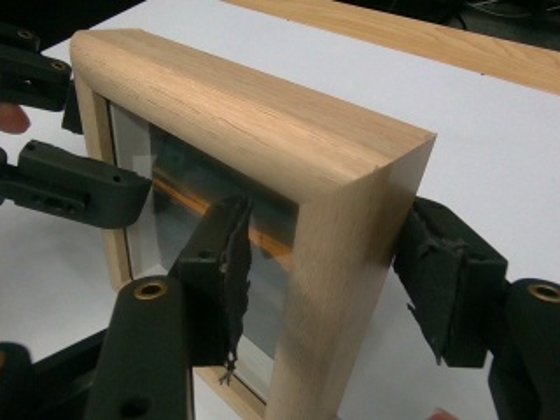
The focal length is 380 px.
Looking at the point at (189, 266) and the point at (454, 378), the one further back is the point at (454, 378).
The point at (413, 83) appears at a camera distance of 28.9 cm.
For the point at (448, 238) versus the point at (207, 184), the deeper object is the point at (207, 184).
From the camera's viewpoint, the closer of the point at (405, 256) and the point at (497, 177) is the point at (405, 256).
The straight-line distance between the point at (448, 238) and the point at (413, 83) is 24.4 cm.
